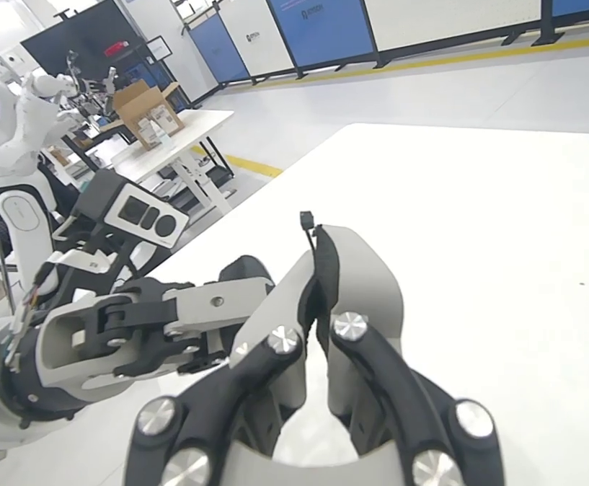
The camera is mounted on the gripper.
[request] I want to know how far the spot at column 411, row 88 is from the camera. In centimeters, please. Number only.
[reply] 230.9
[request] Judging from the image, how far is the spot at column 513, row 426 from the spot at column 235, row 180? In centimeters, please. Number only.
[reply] 262.7
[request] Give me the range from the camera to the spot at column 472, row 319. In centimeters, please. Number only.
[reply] 27.6
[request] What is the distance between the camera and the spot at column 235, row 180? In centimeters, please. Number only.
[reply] 268.6
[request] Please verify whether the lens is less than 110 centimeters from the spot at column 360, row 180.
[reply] Yes
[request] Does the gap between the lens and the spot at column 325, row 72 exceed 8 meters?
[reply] No
